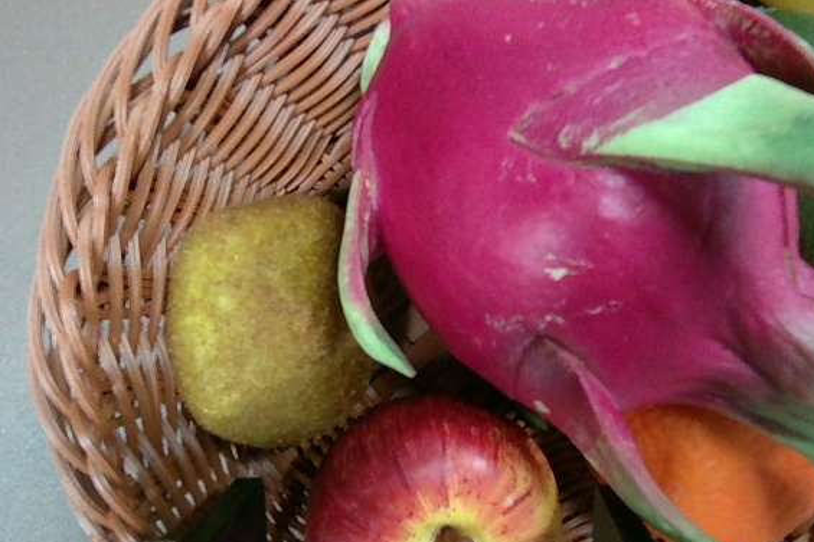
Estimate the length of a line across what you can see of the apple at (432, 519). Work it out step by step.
True size ~ 6.6 cm
Endpoints: (307, 519), (561, 519)
Size in the image = 561 - 307 = 254 px
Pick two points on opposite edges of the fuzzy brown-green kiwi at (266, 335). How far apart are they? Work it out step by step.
True size ~ 6.4 cm
Endpoints: (240, 205), (288, 445)
Size in the image = sqrt((288 - 240)**2 + (445 - 205)**2) = 245 px
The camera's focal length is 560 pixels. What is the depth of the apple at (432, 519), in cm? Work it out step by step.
Depth = focal length * true size / size in the image = 560 * 6.6 / 254 = 14.6 cm
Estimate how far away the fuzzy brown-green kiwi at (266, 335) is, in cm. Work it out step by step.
Depth = focal length * true size / size in the image = 560 * 6.4 / 245 = 14.6 cm
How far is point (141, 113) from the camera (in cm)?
12.8
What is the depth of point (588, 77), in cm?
10.0
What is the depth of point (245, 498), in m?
0.14
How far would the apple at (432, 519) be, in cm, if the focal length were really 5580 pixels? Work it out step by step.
Depth = focal length * true size / size in the image = 5580 * 6.6 / 254 = 145.0 cm
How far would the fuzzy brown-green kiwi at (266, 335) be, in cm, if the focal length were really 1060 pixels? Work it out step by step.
Depth = focal length * true size / size in the image = 1060 * 6.4 / 245 = 27.7 cm
